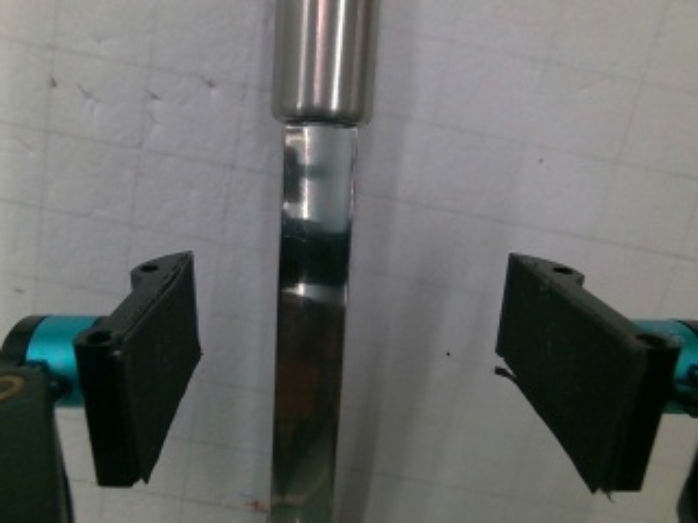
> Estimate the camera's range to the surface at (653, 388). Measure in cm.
That's 6.8 centimeters.
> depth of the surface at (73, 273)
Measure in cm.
I'd estimate 12.1 centimeters.
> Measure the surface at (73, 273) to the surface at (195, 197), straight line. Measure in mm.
I'd say 40 millimeters.
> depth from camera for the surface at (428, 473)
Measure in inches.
I'd estimate 5.7 inches.
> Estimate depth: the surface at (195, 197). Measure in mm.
The surface at (195, 197) sits about 120 millimeters away.
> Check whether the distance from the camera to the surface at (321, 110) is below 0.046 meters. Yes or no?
no
